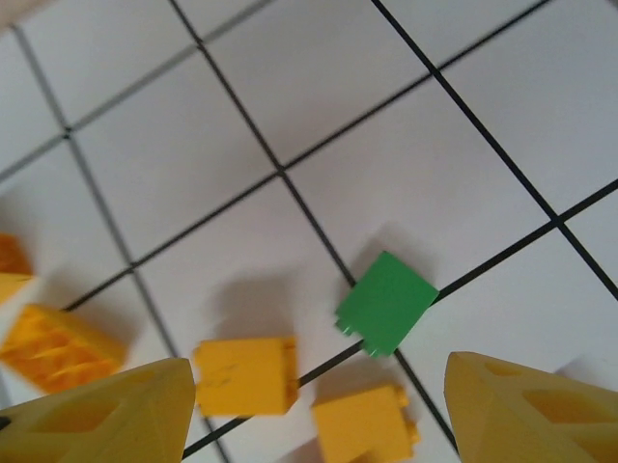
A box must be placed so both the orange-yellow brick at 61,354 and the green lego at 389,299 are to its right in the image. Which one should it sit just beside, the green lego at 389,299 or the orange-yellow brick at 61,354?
the orange-yellow brick

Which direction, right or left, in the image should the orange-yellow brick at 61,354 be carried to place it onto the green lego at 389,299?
right

